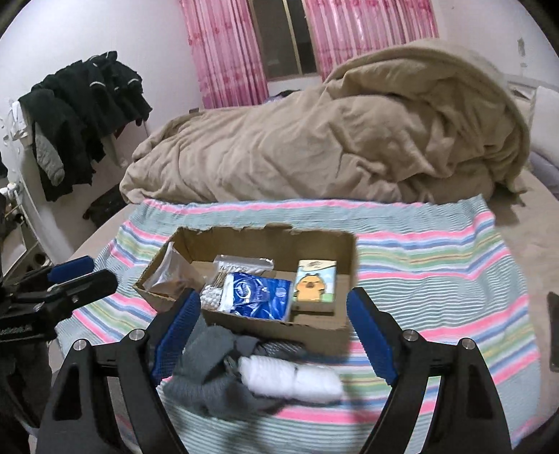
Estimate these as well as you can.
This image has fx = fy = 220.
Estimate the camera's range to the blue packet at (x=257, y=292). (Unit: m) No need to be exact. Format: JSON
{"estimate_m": 0.22}
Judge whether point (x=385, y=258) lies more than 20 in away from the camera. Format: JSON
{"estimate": false}
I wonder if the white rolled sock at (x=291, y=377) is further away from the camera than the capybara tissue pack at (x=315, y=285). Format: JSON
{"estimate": false}
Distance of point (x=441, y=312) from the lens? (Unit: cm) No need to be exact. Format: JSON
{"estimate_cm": 20}
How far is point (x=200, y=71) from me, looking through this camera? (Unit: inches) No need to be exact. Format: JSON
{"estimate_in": 91}
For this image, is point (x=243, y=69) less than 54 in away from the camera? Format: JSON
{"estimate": false}
